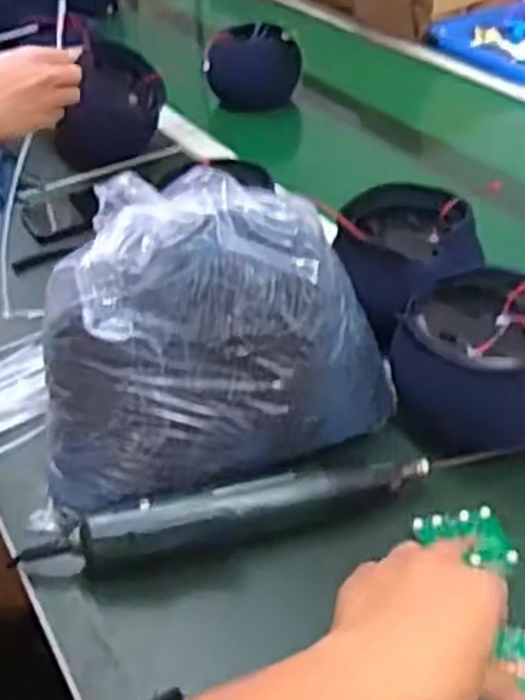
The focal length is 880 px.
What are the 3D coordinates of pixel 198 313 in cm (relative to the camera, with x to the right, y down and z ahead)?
(-4.4, -2.6, 59.0)

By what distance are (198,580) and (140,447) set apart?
0.331 ft

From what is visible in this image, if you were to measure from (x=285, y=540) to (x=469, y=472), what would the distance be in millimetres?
150

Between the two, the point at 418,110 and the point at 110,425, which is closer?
the point at 110,425

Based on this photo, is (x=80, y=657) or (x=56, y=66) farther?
(x=56, y=66)

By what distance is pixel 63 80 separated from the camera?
0.868 meters

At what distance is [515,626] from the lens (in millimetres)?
550

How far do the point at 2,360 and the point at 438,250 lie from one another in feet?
1.334

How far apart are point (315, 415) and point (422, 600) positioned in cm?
17.7

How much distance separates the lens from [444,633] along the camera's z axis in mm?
453

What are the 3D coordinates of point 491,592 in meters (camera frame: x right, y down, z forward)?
(0.121, 0.128, 0.477)

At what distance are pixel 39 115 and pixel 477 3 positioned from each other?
2.857ft

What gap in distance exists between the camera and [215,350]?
23.14 inches

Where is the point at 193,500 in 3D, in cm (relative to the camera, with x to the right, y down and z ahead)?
(-4.8, 10.3, 60.5)

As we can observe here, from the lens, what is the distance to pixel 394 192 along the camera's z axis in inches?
31.48

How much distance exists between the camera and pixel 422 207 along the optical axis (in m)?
0.792

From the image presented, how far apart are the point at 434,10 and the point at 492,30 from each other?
104 millimetres

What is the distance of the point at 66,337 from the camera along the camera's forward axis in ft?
2.027

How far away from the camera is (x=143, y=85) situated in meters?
1.121

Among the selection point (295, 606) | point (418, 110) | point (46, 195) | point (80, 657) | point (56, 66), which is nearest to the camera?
point (80, 657)

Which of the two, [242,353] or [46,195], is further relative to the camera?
[46,195]

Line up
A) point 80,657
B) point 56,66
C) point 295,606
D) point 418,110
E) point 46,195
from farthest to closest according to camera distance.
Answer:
point 418,110, point 46,195, point 56,66, point 295,606, point 80,657

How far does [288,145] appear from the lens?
1406mm
